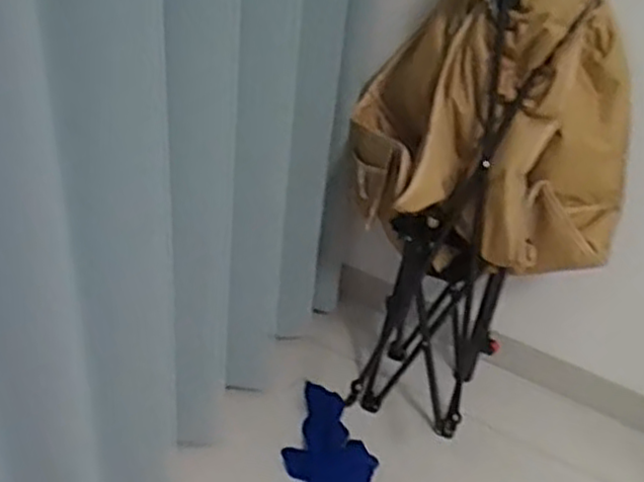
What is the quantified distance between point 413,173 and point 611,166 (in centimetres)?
36.0

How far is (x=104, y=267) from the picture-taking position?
3.586 ft

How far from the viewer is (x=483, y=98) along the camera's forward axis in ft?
4.044

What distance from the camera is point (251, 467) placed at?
1.422 m

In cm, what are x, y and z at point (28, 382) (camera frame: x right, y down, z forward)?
(-43.9, 21.1, 114.2)

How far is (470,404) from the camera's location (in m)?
1.579

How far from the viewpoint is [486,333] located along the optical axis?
5.035 feet

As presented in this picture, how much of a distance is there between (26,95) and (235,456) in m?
0.829

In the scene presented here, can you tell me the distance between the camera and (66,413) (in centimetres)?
120.2

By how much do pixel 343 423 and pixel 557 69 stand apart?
81.4cm

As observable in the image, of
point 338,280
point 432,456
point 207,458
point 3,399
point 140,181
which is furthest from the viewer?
point 338,280

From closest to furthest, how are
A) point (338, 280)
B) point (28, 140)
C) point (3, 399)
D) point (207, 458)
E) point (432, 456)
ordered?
point (28, 140)
point (3, 399)
point (207, 458)
point (432, 456)
point (338, 280)

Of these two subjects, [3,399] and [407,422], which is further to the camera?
[407,422]

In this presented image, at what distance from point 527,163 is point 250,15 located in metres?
0.510

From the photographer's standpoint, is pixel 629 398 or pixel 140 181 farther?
pixel 629 398

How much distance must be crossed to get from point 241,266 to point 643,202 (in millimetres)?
949

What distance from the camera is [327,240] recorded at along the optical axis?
1.636 m

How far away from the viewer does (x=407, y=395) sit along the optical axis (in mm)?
1570

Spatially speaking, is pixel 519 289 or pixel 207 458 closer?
pixel 207 458

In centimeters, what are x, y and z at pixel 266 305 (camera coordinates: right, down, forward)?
(-10.5, 12.3, 144.3)

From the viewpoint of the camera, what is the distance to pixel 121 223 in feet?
3.449

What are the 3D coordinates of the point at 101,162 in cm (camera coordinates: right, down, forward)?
(-28.1, -10.0, 96.0)

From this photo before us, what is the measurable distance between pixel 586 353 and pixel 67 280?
1.216m
